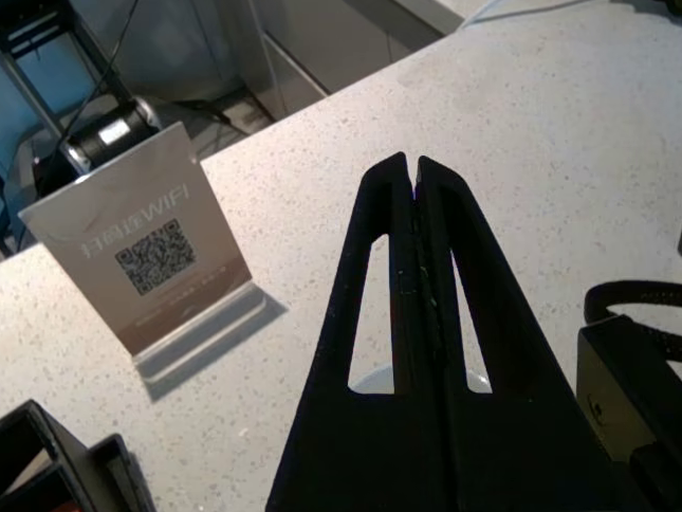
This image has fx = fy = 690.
sensor-to-pixel (16, 237) distance - 1486 mm.
straight-line distance pixel (637, 78) to pixel (258, 111) - 1342 mm.
pixel (637, 78) vs pixel (616, 250) nearer camera - Pixel (616, 250).
depth reading for pixel (152, 446) - 448 mm.
